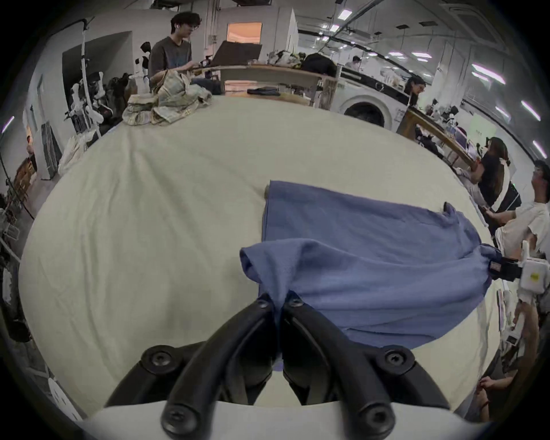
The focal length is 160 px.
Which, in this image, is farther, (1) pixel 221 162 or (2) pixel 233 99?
(2) pixel 233 99

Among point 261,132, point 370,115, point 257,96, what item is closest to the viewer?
point 261,132

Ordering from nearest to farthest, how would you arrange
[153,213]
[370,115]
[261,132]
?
1. [153,213]
2. [261,132]
3. [370,115]

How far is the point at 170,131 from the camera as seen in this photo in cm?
33.5

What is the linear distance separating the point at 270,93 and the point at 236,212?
1663mm

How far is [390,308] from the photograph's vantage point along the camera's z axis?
0.142 m

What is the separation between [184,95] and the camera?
15.05 inches

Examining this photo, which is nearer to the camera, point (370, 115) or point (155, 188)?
point (155, 188)

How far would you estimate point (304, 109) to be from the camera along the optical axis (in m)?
0.581

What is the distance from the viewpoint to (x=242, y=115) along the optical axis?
43.2cm

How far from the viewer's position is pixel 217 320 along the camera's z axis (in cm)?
12.8

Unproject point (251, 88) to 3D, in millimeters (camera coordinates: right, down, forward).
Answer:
(-246, -1369, 1327)

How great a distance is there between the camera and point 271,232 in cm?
19.0

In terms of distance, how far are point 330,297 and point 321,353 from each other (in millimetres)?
102

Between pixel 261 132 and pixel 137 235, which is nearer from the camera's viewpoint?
pixel 137 235

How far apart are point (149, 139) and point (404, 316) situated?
60.8 centimetres

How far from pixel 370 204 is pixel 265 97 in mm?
1479

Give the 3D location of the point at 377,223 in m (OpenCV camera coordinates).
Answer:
(0.157, 0.005, 0.219)

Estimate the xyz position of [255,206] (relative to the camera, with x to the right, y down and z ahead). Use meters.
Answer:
(-0.026, -0.019, 0.214)

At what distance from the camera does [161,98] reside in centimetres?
36.2

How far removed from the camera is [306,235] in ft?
0.630

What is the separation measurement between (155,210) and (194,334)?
16.7 cm

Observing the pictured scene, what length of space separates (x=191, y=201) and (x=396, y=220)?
323 millimetres
